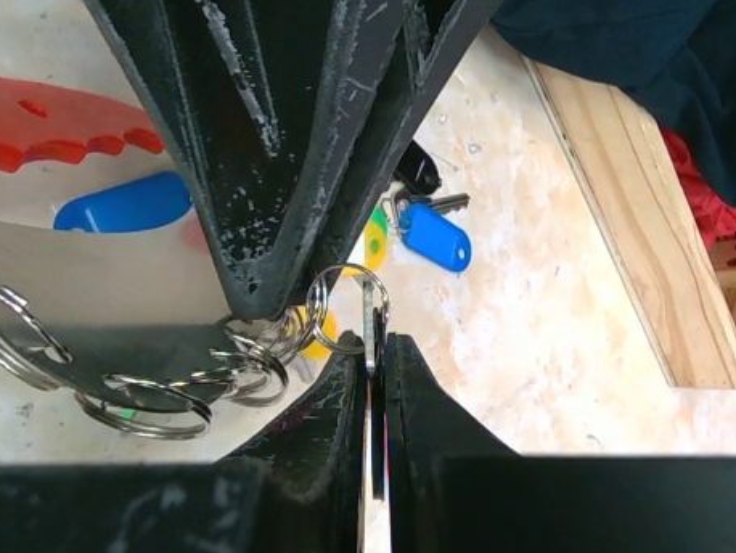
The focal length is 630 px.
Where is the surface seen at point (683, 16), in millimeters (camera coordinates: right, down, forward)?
(158, -130, 303)

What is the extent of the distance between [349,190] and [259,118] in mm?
22

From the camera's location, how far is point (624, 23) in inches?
11.60

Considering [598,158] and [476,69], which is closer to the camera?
[476,69]

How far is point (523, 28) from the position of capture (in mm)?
298

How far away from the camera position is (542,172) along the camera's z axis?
1.180ft

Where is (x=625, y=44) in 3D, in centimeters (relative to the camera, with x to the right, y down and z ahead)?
(12.8, -11.5, 30.2)

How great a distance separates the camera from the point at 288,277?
0.120m

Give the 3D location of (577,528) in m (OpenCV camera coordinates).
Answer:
(0.011, 0.013, 0.033)

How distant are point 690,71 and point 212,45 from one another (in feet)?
1.023

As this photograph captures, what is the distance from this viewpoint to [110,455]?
0.647ft

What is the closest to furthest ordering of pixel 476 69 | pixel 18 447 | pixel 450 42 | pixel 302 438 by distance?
pixel 302 438
pixel 450 42
pixel 18 447
pixel 476 69

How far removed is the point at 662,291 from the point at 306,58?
1.166ft

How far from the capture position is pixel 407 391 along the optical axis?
10.4 centimetres

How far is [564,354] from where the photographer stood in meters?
0.357

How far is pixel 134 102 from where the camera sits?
0.210 metres

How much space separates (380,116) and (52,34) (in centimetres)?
13.7

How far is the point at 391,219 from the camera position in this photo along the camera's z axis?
0.919 feet

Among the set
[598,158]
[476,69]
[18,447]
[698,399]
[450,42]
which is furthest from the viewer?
[698,399]

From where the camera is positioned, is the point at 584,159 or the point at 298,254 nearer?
the point at 298,254

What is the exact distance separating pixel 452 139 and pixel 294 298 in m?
0.204

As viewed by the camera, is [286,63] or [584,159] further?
[584,159]

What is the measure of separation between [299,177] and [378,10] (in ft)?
0.104
